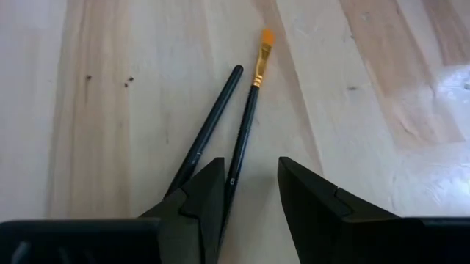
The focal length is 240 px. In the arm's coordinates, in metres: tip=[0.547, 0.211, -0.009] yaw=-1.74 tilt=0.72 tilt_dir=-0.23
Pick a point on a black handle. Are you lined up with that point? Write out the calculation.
Black handle: at (192, 163)
Spot straight below the gripper: (255, 173)
Offset right in the picture: about -0.029 m
Offset up in the picture: about 0.003 m
Picture right, in the arm's axes = (cos(yaw), sin(yaw)) = (cos(-1.74), sin(-1.74)) = (-0.168, -0.986)
Picture up, in the arm's axes = (-sin(yaw), cos(yaw)) = (0.986, -0.168)
Move = offset right * picture right + offset up * picture up = -0.029 * (-0.168, -0.986) + 0.003 * (0.986, -0.168) = (0.008, 0.028) m
Target = tip + move = (0.547, 0.211) + (0.008, 0.028) = (0.555, 0.239) m
Distance to move = sqrt(0.008^2 + 0.028^2) = 0.029 m
Lined up (within 0.02 m)? 0.029 >= 0.02, so no
